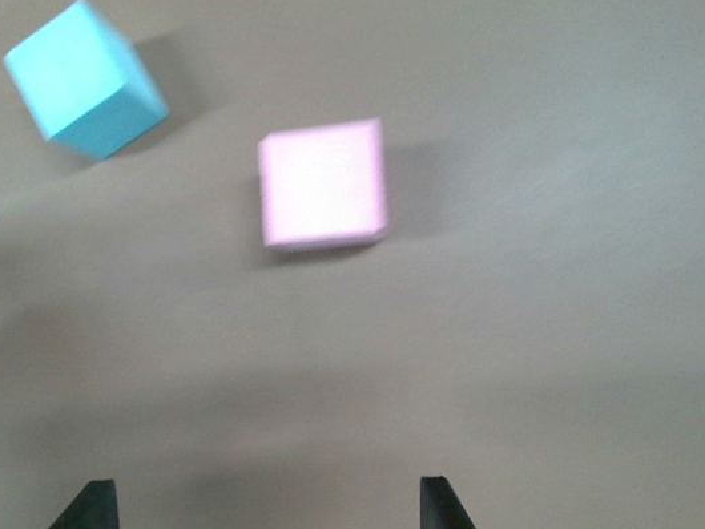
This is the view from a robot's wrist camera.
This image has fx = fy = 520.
Input: At what distance from the camera does the light blue cube appear (cm)? Tell me briefly.
Output: Somewhere near 29.7 centimetres.
Input: What's the vertical misalignment between the gripper heading and the light blue cube, seen in the wrist cam (cm)? Tell me briefly.
Output: Target offset 17.0 centimetres up.
Input: How much do the fingers need to go left or right to get in line with the light blue cube (cm)? Tell me briefly.
Output: Approximately 11.4 centimetres to the left.
